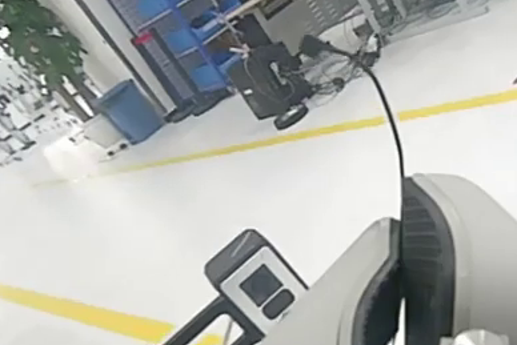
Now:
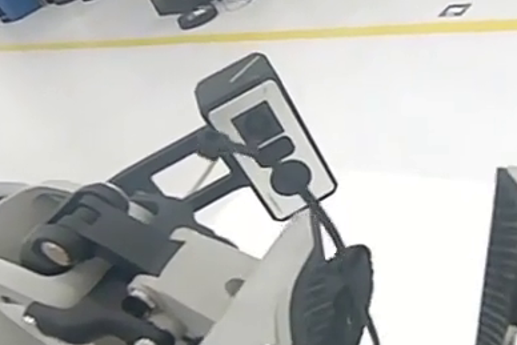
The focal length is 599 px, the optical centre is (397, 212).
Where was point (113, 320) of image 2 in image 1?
moved
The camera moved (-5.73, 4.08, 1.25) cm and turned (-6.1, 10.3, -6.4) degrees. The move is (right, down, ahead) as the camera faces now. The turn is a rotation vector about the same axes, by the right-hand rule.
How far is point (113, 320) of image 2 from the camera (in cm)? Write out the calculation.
Same point in image 1: it moved, so can't triangulate
Depth ≈ 16.5 cm
